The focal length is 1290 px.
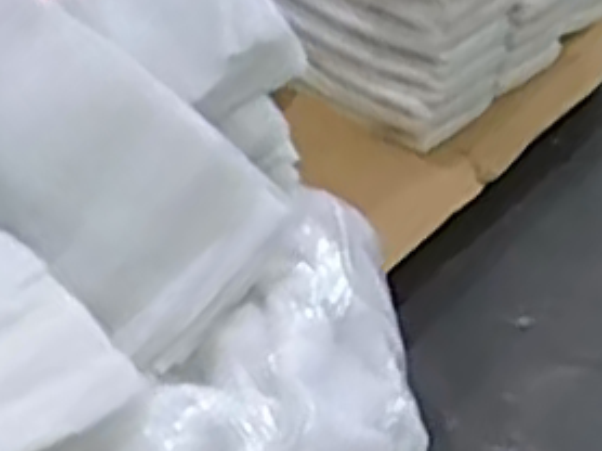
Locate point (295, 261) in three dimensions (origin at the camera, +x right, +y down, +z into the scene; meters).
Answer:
(-0.006, 0.043, 1.534)

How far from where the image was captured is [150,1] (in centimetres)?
149.9

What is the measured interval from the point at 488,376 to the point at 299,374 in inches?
20.53

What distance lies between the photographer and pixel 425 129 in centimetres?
206.7

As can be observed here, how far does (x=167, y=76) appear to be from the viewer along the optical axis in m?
1.465

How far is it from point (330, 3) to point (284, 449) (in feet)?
2.885

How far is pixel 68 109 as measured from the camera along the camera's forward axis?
1451 millimetres

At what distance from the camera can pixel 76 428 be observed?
1227mm

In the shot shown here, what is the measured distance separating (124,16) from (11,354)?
0.467 metres

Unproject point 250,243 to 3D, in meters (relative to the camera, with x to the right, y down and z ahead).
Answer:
(-0.054, 0.020, 1.379)

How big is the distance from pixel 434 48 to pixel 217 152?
2.140ft

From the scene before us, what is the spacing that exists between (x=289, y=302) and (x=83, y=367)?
29.9 centimetres

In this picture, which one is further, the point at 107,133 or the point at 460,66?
the point at 460,66

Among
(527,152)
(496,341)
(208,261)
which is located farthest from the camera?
(527,152)

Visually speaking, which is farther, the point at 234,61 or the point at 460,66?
the point at 460,66

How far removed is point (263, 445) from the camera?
134.5 cm

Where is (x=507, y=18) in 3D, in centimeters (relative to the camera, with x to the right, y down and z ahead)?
(32.3, -32.1, 204.8)

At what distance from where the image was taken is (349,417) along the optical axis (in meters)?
1.458

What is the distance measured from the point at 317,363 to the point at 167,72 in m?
0.365

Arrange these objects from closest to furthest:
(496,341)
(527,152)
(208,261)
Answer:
(208,261) → (496,341) → (527,152)

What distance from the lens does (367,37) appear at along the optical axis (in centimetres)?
204.6

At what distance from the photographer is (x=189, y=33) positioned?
1463 millimetres

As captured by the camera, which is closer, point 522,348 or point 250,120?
point 250,120
